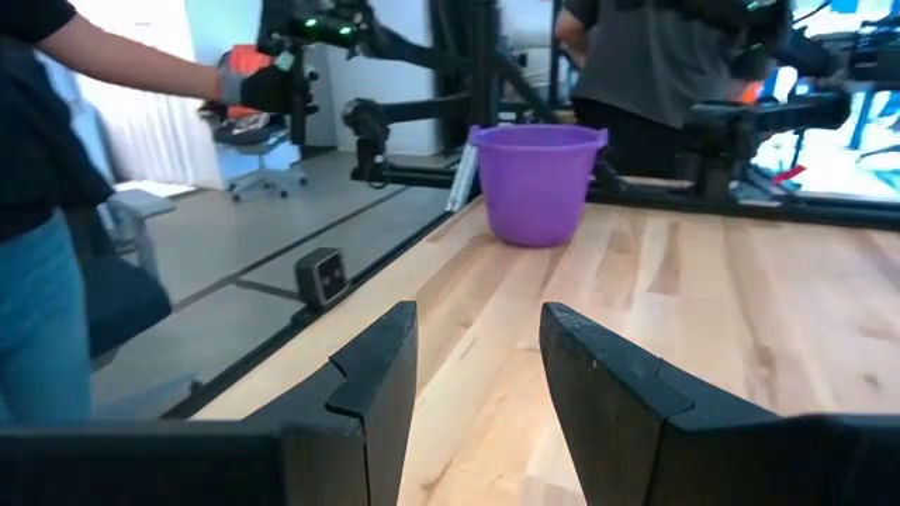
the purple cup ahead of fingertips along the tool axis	41.9 cm
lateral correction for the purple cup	Right
